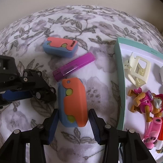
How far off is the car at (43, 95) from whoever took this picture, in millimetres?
Approximately 107 millimetres
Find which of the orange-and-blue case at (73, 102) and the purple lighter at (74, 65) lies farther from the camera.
The purple lighter
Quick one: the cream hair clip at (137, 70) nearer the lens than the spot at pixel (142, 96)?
No
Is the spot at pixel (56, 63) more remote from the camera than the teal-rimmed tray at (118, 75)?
Yes
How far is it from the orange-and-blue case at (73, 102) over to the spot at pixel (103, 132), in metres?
Approximately 0.055 metres
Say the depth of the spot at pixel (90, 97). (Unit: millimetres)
Approximately 131 millimetres
